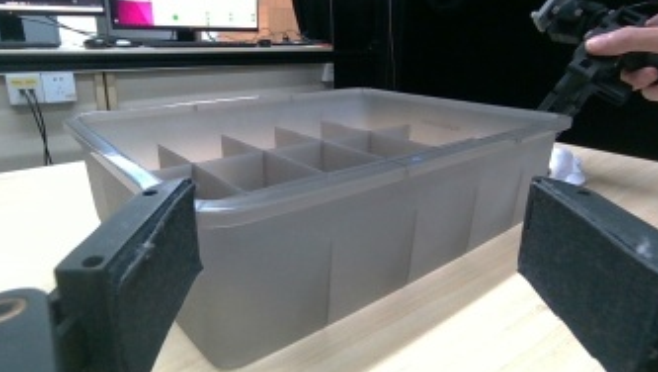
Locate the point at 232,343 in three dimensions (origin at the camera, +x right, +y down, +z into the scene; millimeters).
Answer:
(-40, 65, 177)

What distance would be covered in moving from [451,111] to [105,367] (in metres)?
0.38

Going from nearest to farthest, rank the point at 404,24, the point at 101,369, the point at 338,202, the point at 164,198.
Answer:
the point at 101,369
the point at 164,198
the point at 338,202
the point at 404,24

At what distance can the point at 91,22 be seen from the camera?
63.24 inches

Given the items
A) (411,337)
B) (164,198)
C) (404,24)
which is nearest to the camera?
(164,198)

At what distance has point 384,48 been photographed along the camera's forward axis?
141.1cm

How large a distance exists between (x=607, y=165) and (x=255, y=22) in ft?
5.32

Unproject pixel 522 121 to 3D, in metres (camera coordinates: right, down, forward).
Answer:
(0.155, -0.052, 0.347)

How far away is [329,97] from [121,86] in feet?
3.58

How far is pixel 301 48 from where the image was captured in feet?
4.63

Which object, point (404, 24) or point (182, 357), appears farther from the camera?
point (404, 24)

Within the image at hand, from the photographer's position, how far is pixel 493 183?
27.4 centimetres

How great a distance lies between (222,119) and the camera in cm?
38.5

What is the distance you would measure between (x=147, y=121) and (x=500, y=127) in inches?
11.52

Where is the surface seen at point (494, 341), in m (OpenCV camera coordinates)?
(0.078, 0.073, 0.206)

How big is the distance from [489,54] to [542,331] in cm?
119.6

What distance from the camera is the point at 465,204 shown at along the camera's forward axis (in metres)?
0.26

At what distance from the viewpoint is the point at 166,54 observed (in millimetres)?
1224

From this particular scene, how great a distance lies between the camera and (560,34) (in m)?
0.43

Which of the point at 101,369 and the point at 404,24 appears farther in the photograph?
the point at 404,24

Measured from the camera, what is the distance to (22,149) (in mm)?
1203

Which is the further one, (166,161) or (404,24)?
(404,24)

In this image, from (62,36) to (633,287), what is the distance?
190.2 cm
